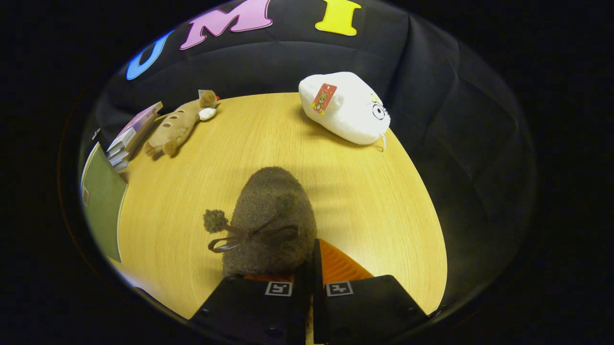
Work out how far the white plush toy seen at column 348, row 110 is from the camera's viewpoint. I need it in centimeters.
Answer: 21.8
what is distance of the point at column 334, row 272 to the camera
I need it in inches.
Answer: 3.3
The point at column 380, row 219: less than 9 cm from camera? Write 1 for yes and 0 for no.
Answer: 0
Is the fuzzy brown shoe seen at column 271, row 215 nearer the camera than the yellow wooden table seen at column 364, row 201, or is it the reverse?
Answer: fuzzy brown shoe
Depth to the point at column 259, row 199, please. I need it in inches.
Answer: 5.3
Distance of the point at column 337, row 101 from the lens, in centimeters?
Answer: 21.1
